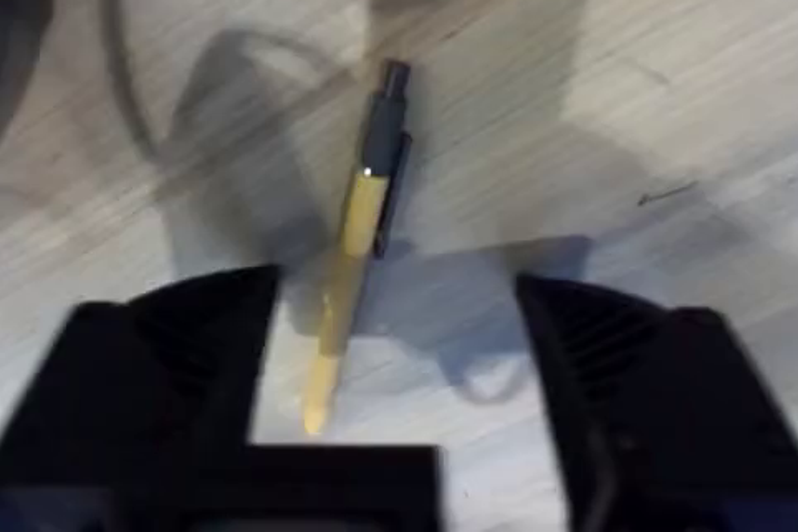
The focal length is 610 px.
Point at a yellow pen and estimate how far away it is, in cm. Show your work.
Location: (386, 143)
Edge pixels: (337, 243), (381, 253)
Apparent size = √((381 - 337)² + (253 - 243)²) = 45 px
Physical size ≈ 1.4 cm
Distance from the camera = focal length · physical size / apparent size = 610 · 1.4 / 45 = 19.0 cm
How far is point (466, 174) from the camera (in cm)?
19.0
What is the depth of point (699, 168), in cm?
18.8
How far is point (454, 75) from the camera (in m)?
0.175
